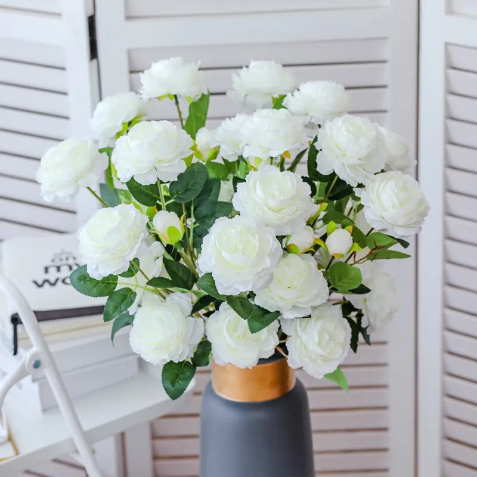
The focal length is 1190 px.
- the gold band on vase camera range (m): 1.42
- the green stem @ (179, 110) vs the spot at pixel (40, 270) farther: spot at pixel (40, 270)
- camera depth of the green leaf @ (92, 283) (m): 1.36
- distance the spot at pixel (316, 283) to the green stem @ (179, 110) (m): 0.32
- the wooden slat @ (268, 52)–the white flower bouquet @ (240, 222) distance (m): 0.63
- nearer of the wooden slat @ (268, 52) and the white flower bouquet: white flower bouquet
